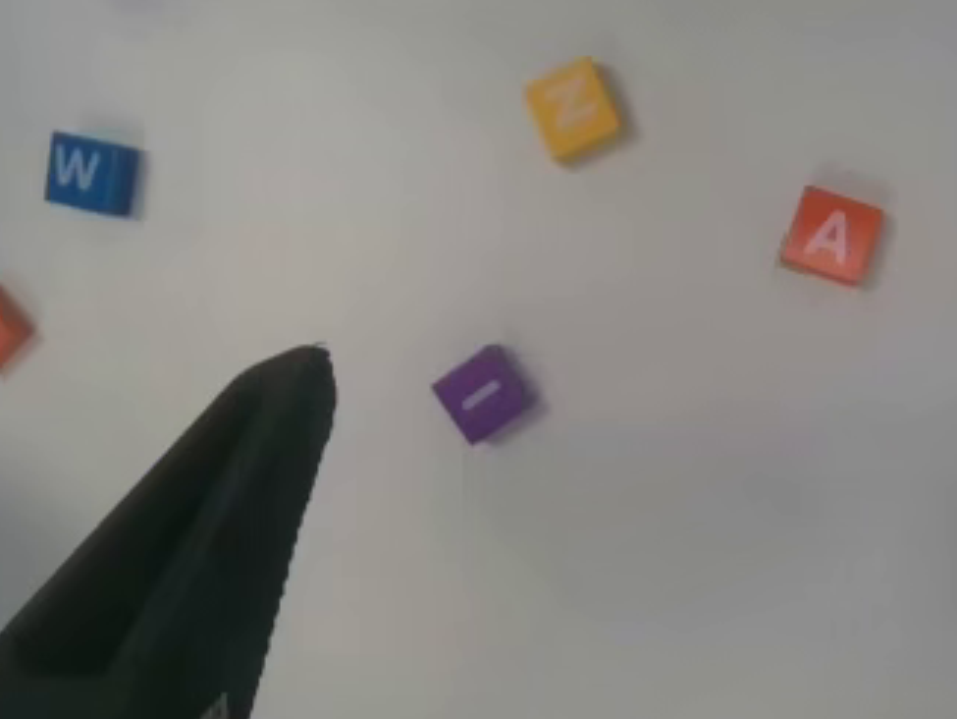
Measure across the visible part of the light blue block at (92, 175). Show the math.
True size ~ 3.4 cm
Opposite edges: (49, 167), (133, 183)
Size in pixels = sqrt((133 - 49)**2 + (183 - 167)**2) = 86 px
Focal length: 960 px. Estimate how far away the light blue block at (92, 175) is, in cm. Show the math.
Distance from the camera = focal length * true size / size in pixels = 960 * 3.4 / 86 = 38.0 cm
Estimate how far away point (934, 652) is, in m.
0.384
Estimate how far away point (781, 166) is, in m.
0.368
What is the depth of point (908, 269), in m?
0.367
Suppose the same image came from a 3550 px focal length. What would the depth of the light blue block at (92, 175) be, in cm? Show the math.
Distance from the camera = focal length * true size / size in pixels = 3550 * 3.4 / 86 = 140.3 cm
